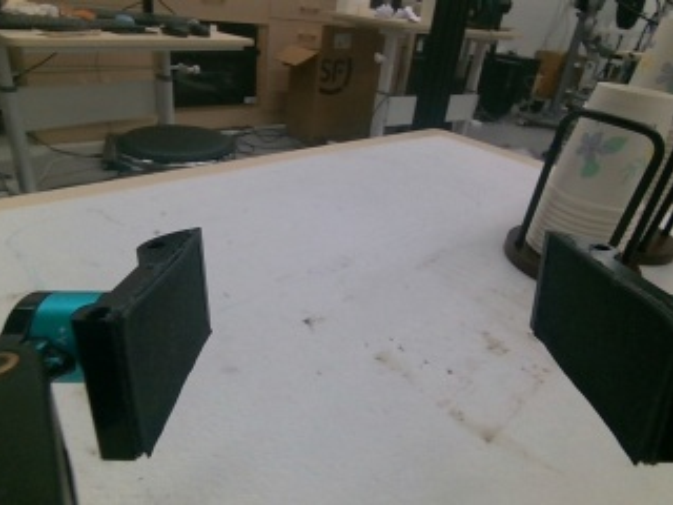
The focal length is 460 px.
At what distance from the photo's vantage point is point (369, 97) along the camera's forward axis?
2.759 m

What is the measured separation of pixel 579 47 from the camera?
12.932ft

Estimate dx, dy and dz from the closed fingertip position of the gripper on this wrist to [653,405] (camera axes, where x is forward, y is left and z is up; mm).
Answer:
(-42, -41, -16)

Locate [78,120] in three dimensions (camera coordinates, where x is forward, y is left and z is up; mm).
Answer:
(1751, 1002, 512)

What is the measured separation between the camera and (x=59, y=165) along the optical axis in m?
1.976

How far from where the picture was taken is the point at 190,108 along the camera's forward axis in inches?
102.86

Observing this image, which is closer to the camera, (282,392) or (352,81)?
(282,392)

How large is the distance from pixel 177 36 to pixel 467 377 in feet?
5.169

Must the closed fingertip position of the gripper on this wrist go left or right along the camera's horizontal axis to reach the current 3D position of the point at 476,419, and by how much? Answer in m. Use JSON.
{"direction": "right", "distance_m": 0.063}

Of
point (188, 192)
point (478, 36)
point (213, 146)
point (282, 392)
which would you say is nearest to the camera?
point (282, 392)

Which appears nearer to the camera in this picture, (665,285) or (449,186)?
(665,285)

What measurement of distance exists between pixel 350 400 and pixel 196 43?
4.941ft

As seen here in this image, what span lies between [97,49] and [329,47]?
1.435 metres

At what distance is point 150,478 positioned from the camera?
7.25 inches

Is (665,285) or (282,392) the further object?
(665,285)

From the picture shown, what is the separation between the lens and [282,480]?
0.191 m

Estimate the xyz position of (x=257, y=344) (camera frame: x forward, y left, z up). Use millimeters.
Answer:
(261, 45, -52)

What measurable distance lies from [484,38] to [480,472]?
2794 mm

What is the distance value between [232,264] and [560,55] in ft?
15.284

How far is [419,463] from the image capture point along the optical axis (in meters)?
0.206

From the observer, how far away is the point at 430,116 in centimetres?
153.3

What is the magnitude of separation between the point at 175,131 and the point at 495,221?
42.21 inches

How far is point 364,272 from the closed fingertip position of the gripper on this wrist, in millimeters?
230

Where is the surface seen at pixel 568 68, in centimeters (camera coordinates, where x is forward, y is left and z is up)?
(403.0, -204.9, 162.6)

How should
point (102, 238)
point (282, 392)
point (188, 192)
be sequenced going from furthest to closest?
point (188, 192)
point (102, 238)
point (282, 392)

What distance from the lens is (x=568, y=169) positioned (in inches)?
13.63

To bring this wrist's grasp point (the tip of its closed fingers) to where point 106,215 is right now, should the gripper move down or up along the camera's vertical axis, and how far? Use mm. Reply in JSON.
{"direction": "up", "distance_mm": 38}
